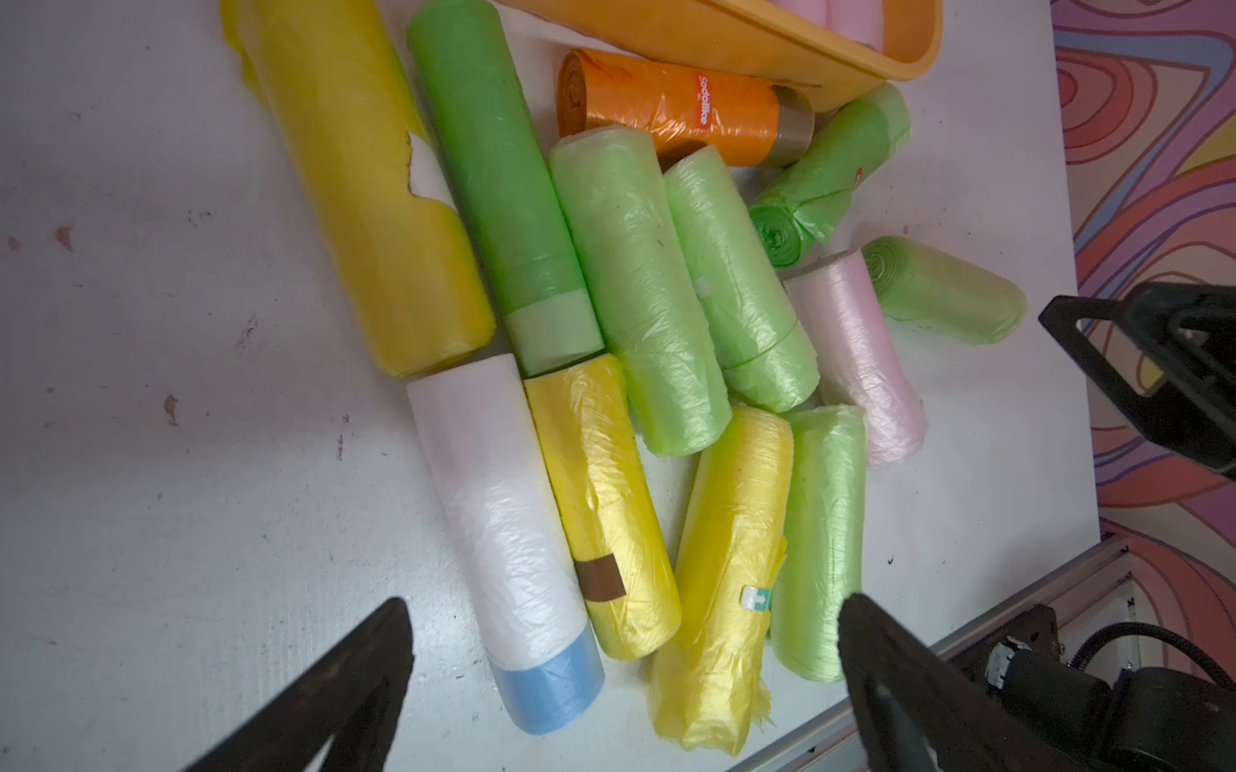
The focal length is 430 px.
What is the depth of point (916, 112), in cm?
37.0
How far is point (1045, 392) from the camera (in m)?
0.45
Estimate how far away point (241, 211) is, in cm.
17.1
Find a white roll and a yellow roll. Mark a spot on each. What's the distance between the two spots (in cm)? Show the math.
White roll: pixel (470, 406), depth ≈ 17.1 cm
Yellow roll: pixel (577, 397), depth ≈ 18.6 cm
Offset in the image plane ≈ 4.1 cm
Depth offset = 18.6 − 17.1 = 1.5 cm
Straight-line distance = √(offset in the image plane² + depth offset²) = √(4.1² + 1.5²) = 4.4 cm
